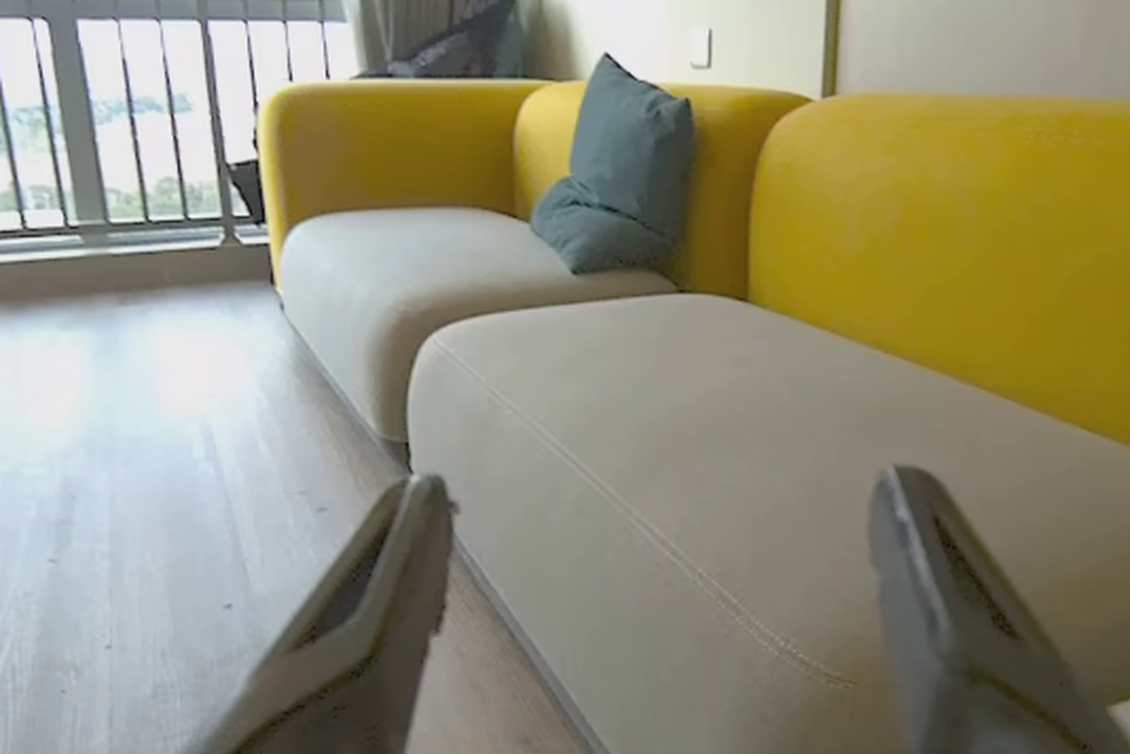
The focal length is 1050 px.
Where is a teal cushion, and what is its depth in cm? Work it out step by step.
Location: (612, 208)
Edges: (587, 273), (663, 91)
Size in the image = sqrt((663 - 587)**2 + (273 - 91)**2) = 197 px
Real size ~ 33.8 cm
Depth = focal length * real size / size in the image = 1050 * 33.8 / 197 = 180.2 cm
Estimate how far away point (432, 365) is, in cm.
145.1
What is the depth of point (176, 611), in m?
1.420
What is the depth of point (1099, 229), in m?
1.105
